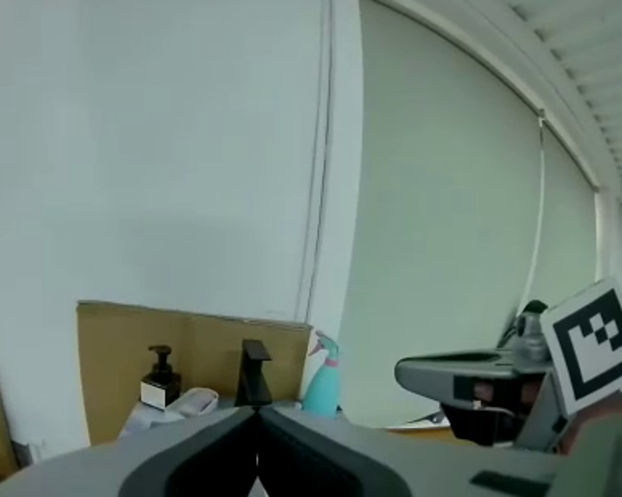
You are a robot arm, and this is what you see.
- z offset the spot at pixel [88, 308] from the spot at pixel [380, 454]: 14.0 inches
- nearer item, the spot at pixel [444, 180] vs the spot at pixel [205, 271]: the spot at pixel [205, 271]
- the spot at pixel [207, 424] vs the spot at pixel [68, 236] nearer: the spot at pixel [207, 424]
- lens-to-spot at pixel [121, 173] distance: 18.5 inches
